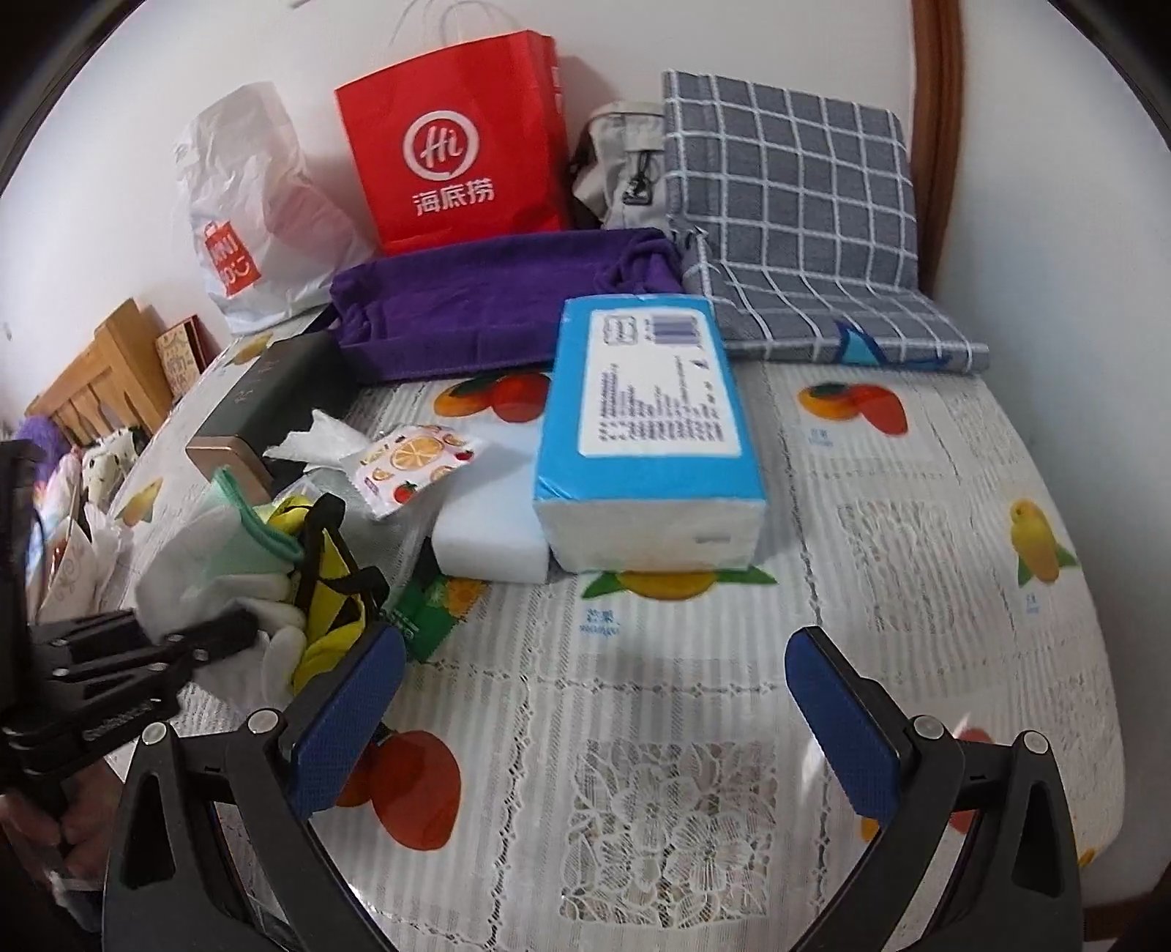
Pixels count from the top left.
**Compared to the red bag at pixel [457, 133], does the blue tissue pack lie to the left or the right in this wrist-camera image?**
Right

**With the gripper camera fixed, should the orange-print packet be shifted right or left to centre it horizontally?**
Right

**Judging by the image, which way, down or up, should the purple towel at pixel [473, 305] go to reach the orange-print packet?**
Down

**Looking at the gripper camera image, is the blue tissue pack wider than 2 in? True or false?**
True

**Is the purple towel at pixel [473, 305] a place that the blue tissue pack reaches by moving closer to the camera or farther from the camera?**
Farther

